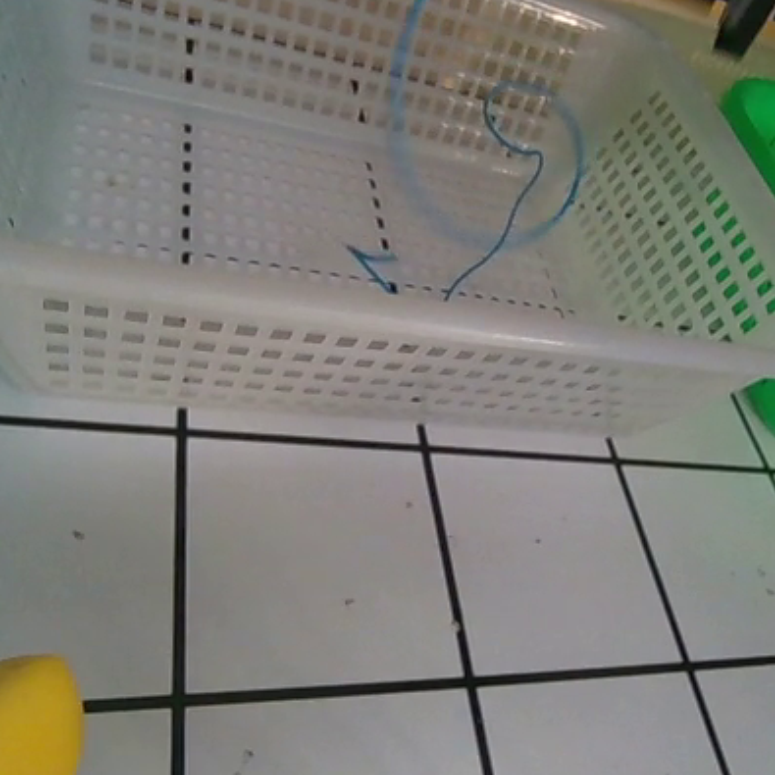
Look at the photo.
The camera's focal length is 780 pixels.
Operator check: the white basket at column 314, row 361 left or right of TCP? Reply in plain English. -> Left!
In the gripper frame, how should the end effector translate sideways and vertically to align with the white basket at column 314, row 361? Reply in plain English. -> It's 1.9 in to the left and 1.1 in down.
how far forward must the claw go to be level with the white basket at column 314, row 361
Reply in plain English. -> About 6.7 in.
